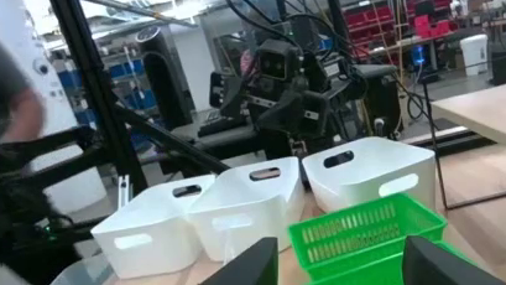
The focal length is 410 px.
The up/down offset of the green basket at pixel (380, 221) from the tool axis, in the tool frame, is 0.161 metres down.
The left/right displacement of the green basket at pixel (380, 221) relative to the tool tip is 0.081 metres to the right.
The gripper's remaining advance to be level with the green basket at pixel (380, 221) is 0.364 metres.
